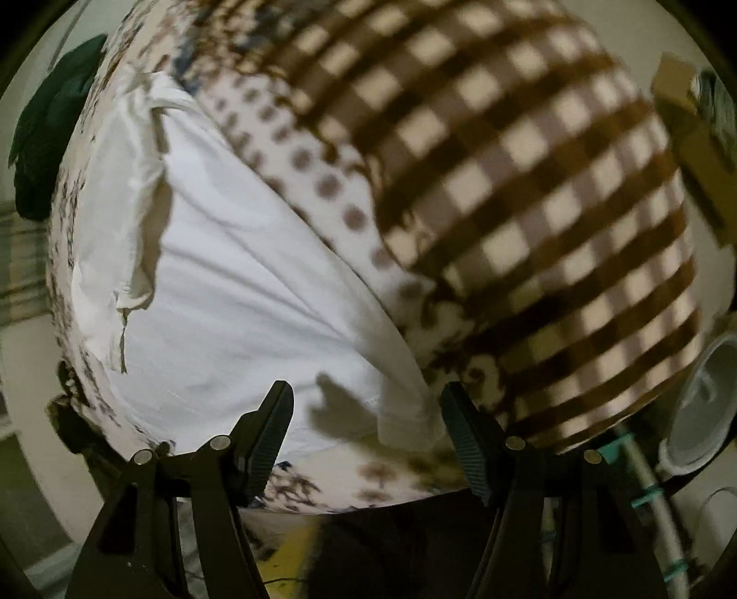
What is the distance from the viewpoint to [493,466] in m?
0.063

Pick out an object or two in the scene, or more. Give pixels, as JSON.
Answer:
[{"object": "brown checked fabric", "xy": [529, 183]}]

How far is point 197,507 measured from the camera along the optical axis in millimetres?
43

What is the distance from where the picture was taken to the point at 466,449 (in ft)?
0.256

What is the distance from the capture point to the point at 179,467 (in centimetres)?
6.1

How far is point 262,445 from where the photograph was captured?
7.6 cm

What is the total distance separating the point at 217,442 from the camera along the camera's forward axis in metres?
0.069
